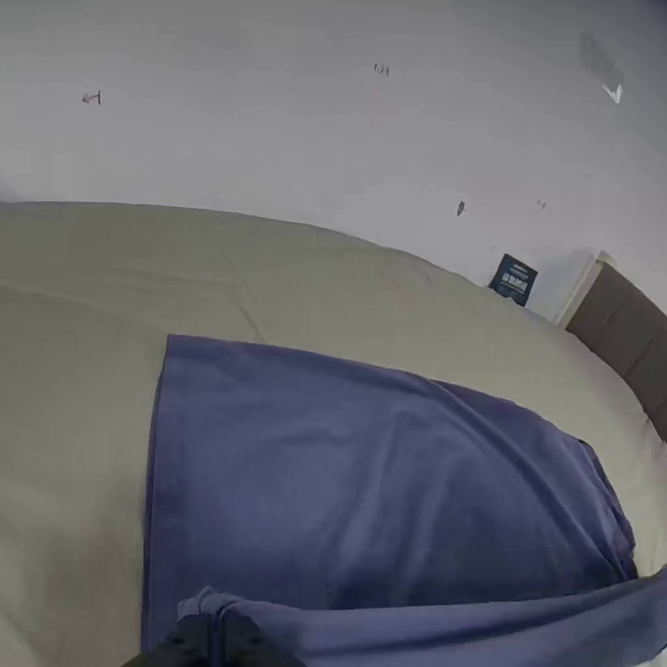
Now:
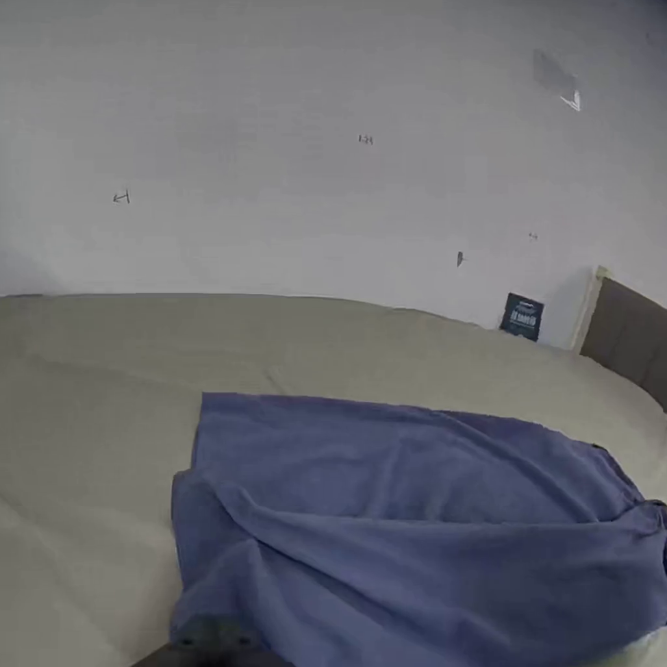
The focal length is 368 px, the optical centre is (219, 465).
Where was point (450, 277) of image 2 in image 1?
[446, 227]
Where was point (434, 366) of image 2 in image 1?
[425, 323]
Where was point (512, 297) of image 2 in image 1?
[507, 259]
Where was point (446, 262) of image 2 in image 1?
[444, 211]
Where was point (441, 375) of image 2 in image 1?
[433, 335]
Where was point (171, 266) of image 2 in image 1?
[140, 176]
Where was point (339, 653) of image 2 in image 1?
out of view
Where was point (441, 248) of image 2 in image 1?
[442, 196]
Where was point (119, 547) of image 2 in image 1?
[60, 544]
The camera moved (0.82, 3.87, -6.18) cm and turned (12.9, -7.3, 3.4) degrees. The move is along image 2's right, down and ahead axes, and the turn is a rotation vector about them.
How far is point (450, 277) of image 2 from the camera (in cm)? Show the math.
Same point in image 1: (446, 227)
Lens distortion: too large to triangulate
Depth by eye ≈ 86.8 cm
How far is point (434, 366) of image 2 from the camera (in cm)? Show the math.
Same point in image 1: (425, 323)
Lens distortion: too large to triangulate
Depth by eye ≈ 55.5 cm
